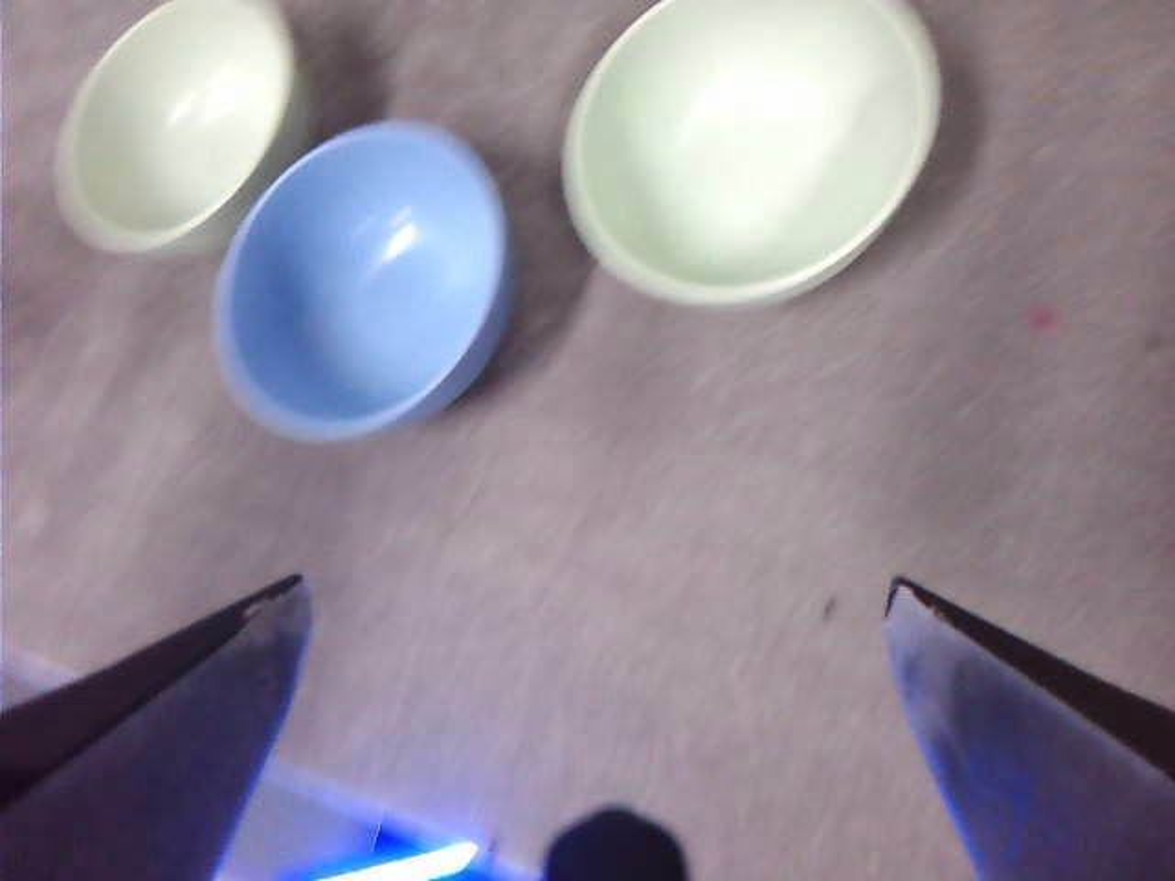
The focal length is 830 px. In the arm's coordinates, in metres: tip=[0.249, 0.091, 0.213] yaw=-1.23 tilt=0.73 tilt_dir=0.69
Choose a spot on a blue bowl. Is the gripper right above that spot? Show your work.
Blue bowl: at (360, 278)
Where the gripper would land: (750, 659)
Offset right in the picture ≈ -0.182 m
Offset up in the picture ≈ 0.182 m
Picture right, in the arm's axes = (cos(yaw), sin(yaw)) = (cos(-1.23), sin(-1.23)) = (0.334, -0.942)
Picture up, in the arm's axes = (-sin(yaw), cos(yaw)) = (0.942, 0.334)
Move = offset right * picture right + offset up * picture up = -0.182 * (0.334, -0.942) + 0.182 * (0.942, 0.334) = (0.111, 0.232) m
Goal = tip + move = (0.249, 0.091) + (0.111, 0.232) = (0.360, 0.323) m
Distance to move = sqrt(0.111^2 + 0.232^2) = 0.257 m
Lined up (within 0.02 m)? 0.257 >= 0.02, so no
